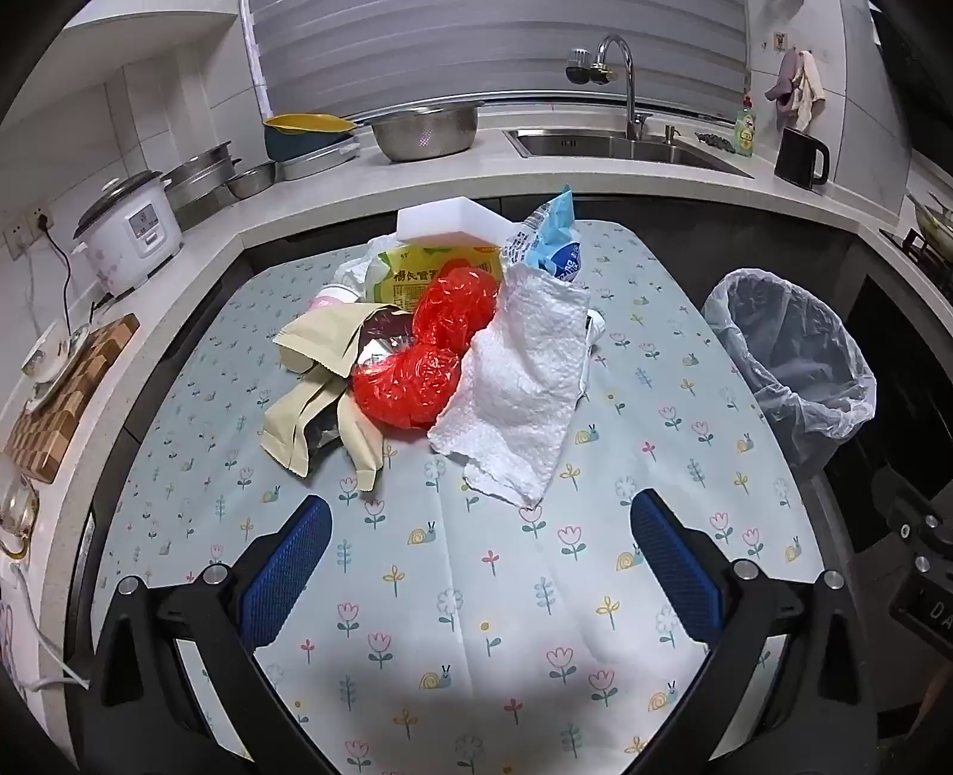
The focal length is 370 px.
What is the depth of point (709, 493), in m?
0.218
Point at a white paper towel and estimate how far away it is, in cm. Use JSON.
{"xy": [507, 415], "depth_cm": 25.5}
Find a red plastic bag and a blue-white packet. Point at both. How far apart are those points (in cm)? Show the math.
Red plastic bag: pixel (458, 305), depth ≈ 26.1 cm
Blue-white packet: pixel (544, 240), depth ≈ 27.2 cm
Gap across the image ≈ 8.8 cm
Depth gap = 27.2 − 26.1 = 1.1 cm
Distance = √(gap across the image² + depth gap²) = √(8.8² + 1.1²) = 8.9 cm
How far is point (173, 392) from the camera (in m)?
0.378
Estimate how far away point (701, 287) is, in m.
0.719
